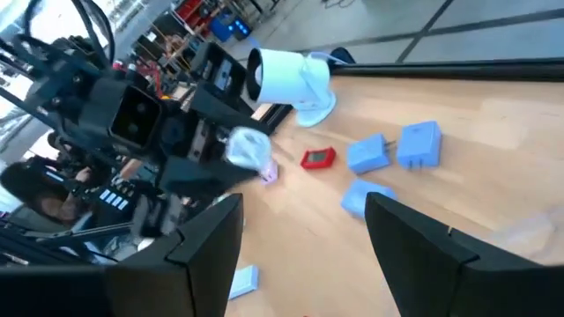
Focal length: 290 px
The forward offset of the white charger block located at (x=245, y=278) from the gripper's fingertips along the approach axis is 25.2 cm.
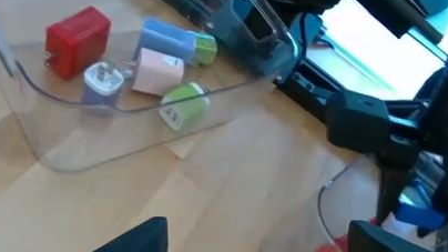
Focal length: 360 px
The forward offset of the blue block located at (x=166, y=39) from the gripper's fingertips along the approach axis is 29.4 cm.
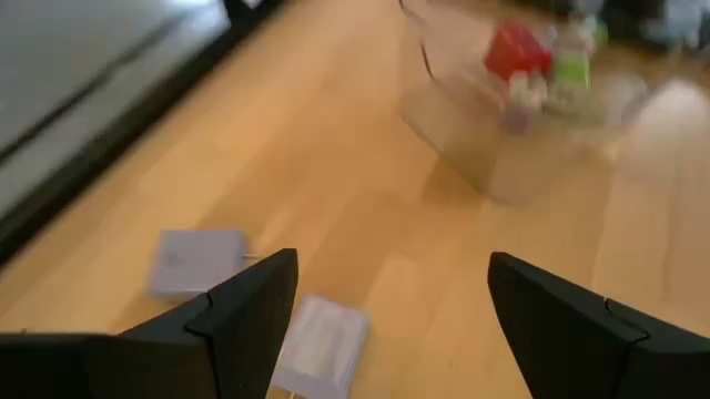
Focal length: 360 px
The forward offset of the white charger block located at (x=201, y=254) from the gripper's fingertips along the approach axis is 11.6 cm.
